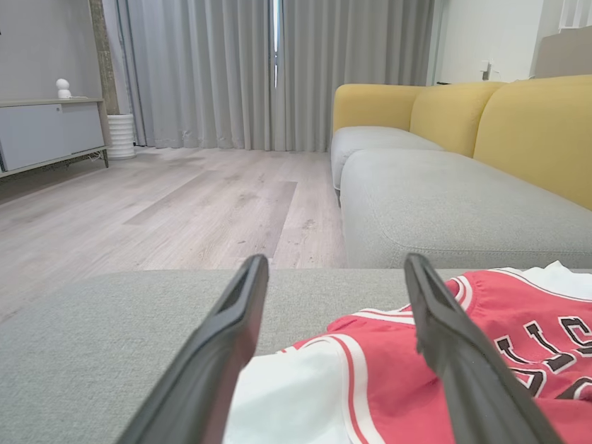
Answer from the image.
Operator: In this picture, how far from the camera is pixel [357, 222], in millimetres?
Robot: The camera is 857 mm from pixel [357, 222].
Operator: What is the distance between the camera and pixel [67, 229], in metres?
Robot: Roughly 1.574 m from the viewpoint.
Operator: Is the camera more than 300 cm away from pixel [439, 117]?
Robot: no
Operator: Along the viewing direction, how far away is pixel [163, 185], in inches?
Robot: I'd estimate 90.3 in.
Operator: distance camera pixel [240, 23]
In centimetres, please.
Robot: About 336.5 cm.
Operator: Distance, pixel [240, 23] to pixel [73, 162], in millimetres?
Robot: About 1919 mm apart.
